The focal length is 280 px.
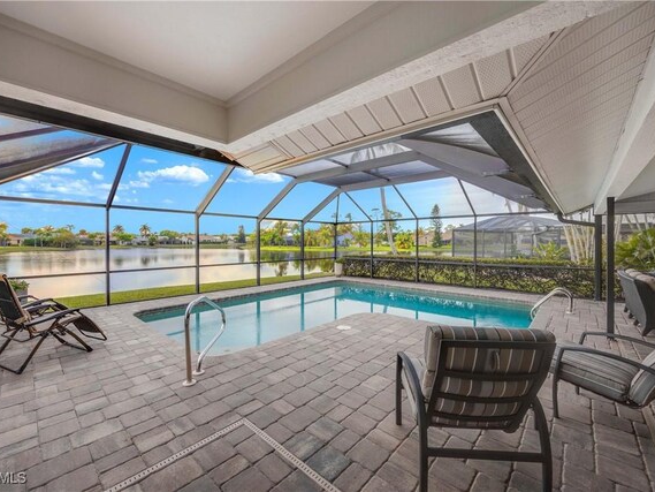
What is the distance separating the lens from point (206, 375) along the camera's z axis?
316 centimetres

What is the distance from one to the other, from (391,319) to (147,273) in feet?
26.7

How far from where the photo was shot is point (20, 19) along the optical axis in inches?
56.0

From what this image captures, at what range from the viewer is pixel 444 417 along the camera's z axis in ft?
5.91

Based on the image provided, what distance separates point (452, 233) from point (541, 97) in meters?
9.65

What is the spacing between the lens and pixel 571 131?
241 centimetres

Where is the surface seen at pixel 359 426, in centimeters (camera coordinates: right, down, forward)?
(26, 151, 233)

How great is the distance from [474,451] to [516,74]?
2147 millimetres

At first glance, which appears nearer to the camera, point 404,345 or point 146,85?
point 146,85

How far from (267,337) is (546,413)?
4.82 m

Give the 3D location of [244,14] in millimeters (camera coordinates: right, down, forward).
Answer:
(-453, -1253, 1491)

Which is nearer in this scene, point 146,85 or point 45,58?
point 45,58

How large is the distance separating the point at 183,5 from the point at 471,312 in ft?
28.6

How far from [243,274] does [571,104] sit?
11164 millimetres

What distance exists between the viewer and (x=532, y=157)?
274cm

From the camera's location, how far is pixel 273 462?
6.30ft

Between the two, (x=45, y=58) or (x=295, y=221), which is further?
(x=295, y=221)

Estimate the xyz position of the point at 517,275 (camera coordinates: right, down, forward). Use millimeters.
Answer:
(6211, 987, 9460)

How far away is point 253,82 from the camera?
213cm

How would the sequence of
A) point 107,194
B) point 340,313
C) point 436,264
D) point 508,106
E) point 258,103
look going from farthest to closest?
point 436,264
point 340,313
point 107,194
point 258,103
point 508,106

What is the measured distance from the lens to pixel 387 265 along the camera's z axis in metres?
12.3

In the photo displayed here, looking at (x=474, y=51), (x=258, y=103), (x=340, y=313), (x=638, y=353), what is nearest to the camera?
(x=474, y=51)

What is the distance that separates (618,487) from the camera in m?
1.81
